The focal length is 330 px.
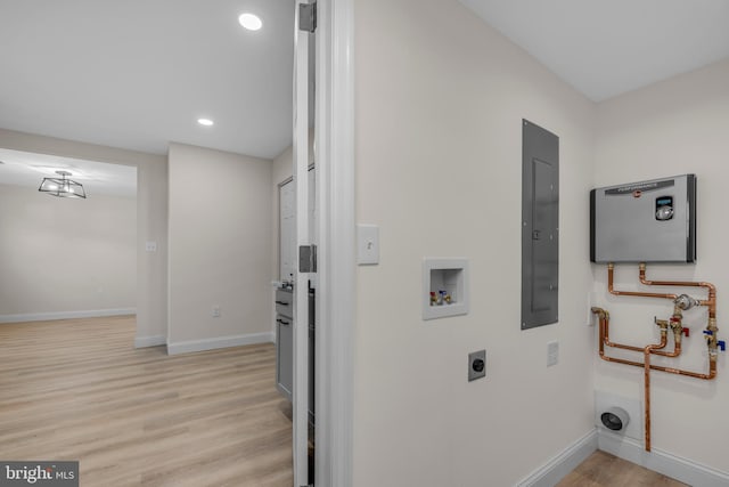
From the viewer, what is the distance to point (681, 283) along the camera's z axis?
1.87m

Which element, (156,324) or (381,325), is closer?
(381,325)

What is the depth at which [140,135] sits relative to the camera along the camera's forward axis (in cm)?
376

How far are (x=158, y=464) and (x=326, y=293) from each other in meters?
1.70

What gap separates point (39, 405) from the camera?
2.59 meters

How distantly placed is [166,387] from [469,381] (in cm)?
281

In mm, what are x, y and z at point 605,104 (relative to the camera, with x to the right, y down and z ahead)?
(1631, -941, 2227)

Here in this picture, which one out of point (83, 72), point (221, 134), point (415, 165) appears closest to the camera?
point (415, 165)

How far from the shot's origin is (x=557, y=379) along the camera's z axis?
189 cm

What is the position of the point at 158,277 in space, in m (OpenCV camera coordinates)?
(-2.73, 0.45, 4.38)

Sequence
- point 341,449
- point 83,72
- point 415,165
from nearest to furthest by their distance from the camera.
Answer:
1. point 341,449
2. point 415,165
3. point 83,72

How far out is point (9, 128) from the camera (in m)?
3.56

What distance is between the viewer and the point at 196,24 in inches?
77.9

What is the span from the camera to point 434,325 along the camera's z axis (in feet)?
4.28

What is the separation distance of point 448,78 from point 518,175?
2.08 ft

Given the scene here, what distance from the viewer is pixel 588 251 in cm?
217

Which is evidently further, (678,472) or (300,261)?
(678,472)

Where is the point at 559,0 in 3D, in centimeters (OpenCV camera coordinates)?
(84, -104, 142)

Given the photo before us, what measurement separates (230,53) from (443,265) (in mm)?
2081

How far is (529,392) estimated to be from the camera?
5.56ft

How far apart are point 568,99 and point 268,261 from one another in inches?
155

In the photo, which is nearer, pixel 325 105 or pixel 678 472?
pixel 325 105

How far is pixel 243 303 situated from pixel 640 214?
4.30 meters
